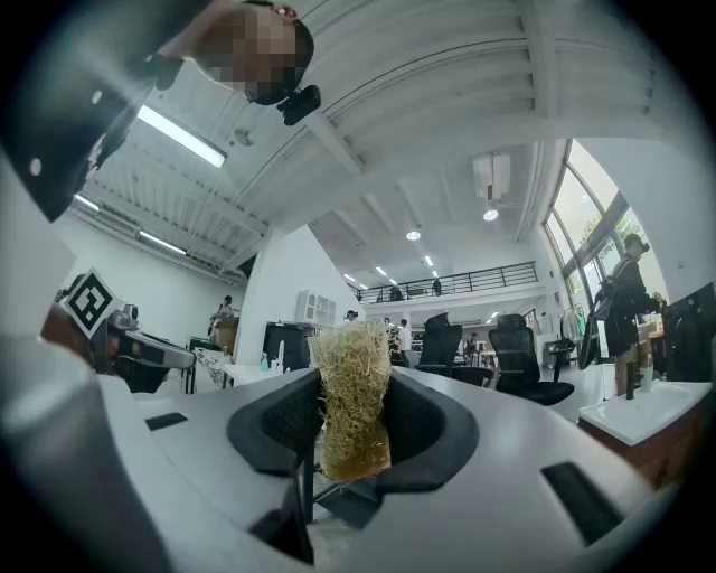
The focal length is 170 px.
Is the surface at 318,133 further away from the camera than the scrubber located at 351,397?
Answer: yes
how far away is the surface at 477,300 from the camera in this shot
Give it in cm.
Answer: 500.5 centimeters
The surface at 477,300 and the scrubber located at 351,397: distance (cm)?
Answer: 644.5 centimeters
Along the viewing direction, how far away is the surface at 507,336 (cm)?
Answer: 128.0 centimeters
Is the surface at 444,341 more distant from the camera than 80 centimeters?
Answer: yes
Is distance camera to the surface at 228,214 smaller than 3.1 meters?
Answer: yes
